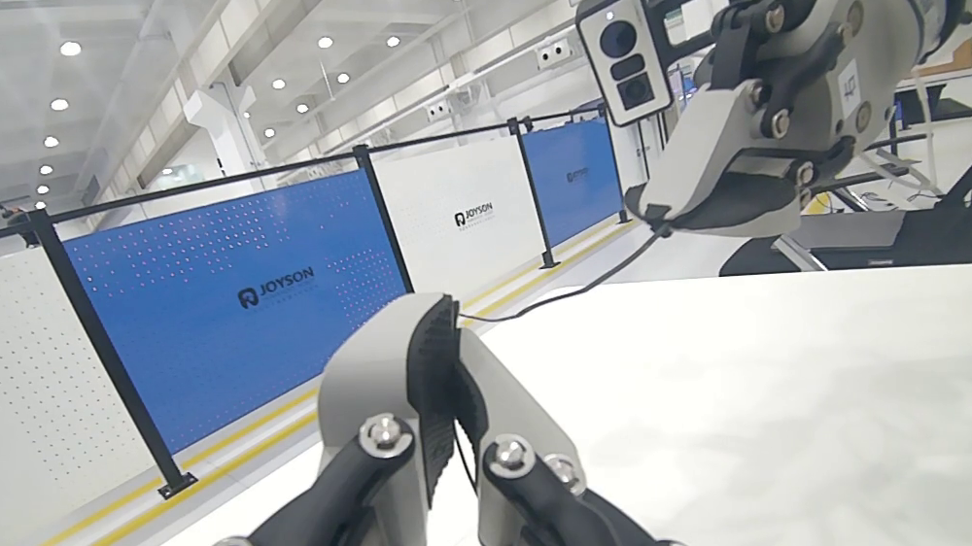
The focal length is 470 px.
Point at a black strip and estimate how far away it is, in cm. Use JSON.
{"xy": [38, 221], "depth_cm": 150.7}
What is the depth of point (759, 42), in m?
0.170
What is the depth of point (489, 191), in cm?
320.1
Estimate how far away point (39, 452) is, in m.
1.610
